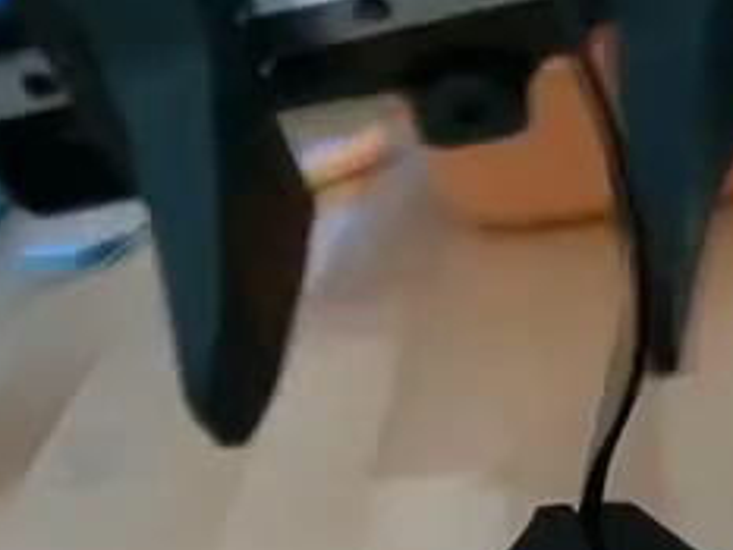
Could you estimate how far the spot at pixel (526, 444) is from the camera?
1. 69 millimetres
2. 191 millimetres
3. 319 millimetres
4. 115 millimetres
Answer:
3
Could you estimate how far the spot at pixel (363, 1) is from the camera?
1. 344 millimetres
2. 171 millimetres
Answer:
2
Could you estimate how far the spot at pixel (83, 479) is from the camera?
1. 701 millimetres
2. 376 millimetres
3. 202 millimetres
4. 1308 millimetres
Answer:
2
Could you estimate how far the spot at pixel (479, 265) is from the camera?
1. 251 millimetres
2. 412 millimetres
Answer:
2
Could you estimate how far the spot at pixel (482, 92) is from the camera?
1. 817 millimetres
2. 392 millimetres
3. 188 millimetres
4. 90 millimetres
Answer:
3
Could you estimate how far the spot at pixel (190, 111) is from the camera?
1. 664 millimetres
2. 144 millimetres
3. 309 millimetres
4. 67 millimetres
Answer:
2
